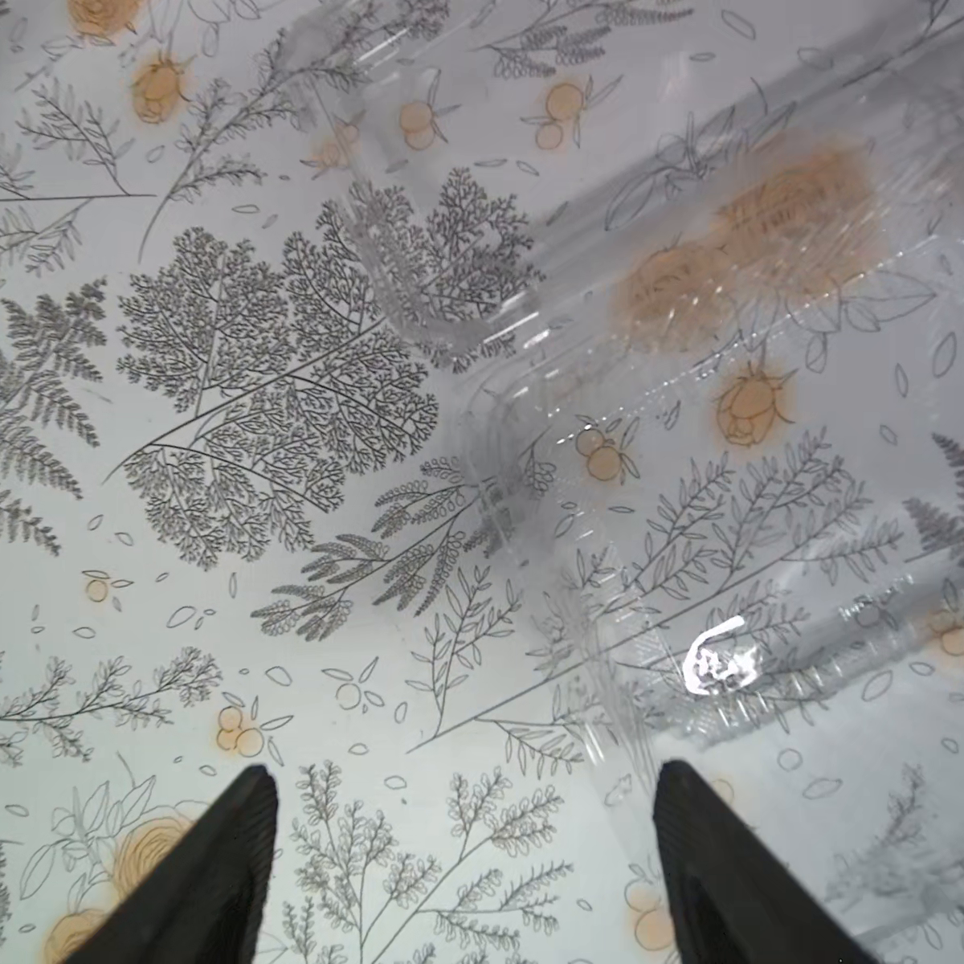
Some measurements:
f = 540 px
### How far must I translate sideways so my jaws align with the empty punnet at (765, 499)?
From here, 9.0 centimetres right.

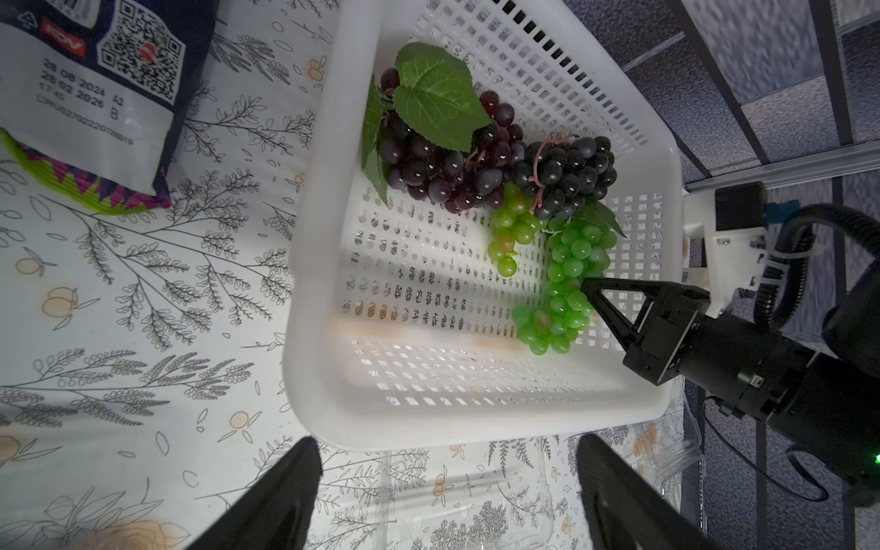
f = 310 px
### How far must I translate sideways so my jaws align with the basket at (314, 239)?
From here, 4.9 centimetres left.

